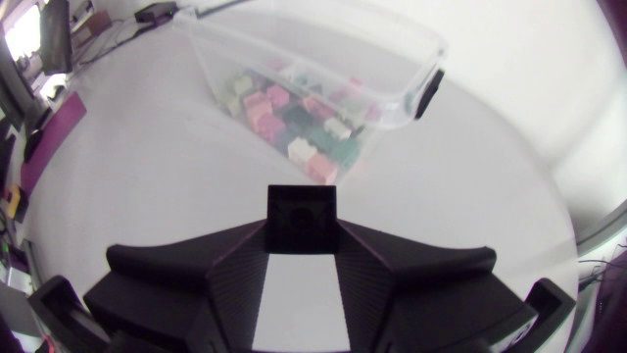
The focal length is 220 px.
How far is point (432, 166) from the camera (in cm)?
30.5
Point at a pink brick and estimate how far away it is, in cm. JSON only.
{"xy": [320, 168], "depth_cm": 25.5}
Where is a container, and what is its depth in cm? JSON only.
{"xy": [364, 72], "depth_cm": 28.5}
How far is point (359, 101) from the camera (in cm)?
11.5
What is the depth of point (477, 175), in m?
0.30
